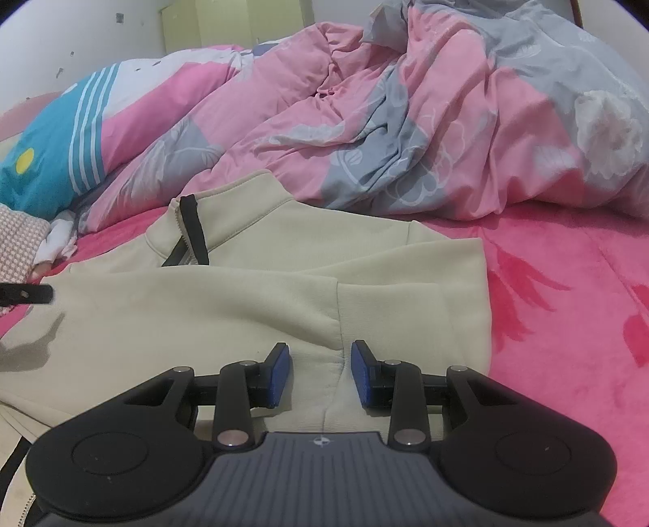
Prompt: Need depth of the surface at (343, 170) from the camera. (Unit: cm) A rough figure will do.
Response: 29 centimetres

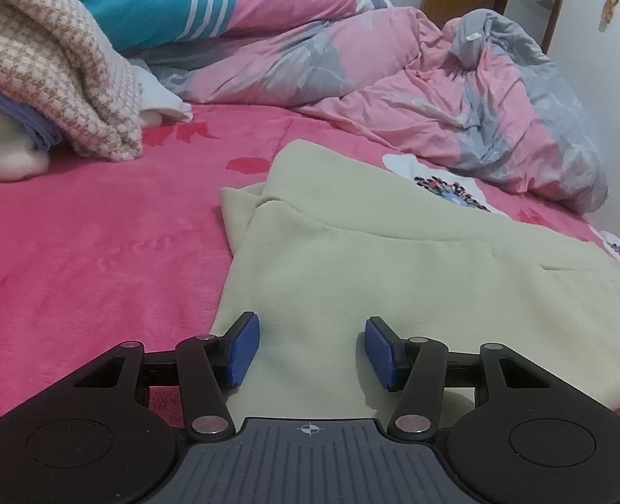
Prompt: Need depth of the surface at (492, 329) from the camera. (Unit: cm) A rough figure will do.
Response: 15 centimetres

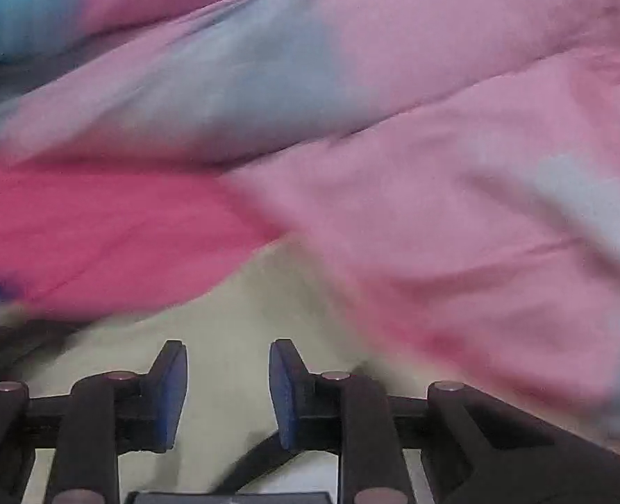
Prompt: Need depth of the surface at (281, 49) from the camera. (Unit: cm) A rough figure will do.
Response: 33 centimetres

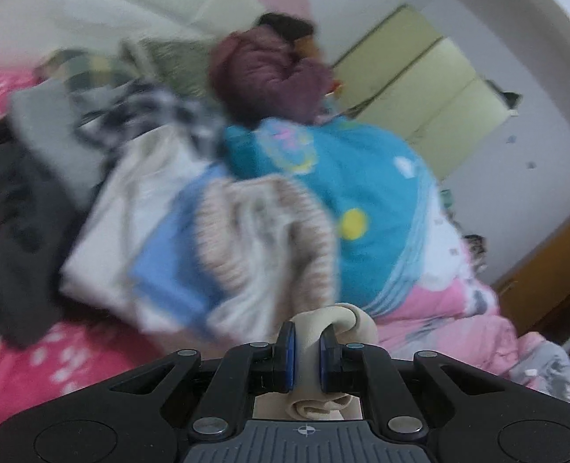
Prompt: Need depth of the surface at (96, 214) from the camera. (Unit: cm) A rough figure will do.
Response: 32 centimetres

